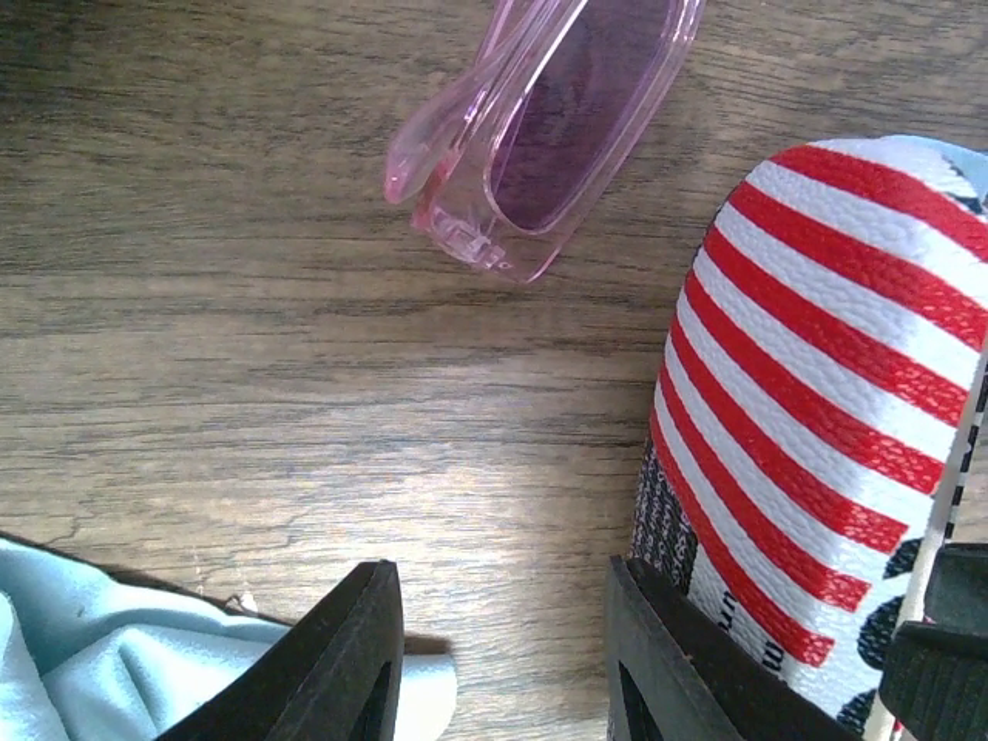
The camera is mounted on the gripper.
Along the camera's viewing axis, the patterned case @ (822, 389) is 6.6 cm out.
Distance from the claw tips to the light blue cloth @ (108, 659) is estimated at 9.4 cm.
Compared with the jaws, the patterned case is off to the right.
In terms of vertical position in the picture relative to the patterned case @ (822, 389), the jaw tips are further down.
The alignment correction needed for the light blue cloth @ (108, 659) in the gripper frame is 8.4 cm to the left and 3.8 cm down.
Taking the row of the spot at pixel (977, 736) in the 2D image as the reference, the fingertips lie above it.
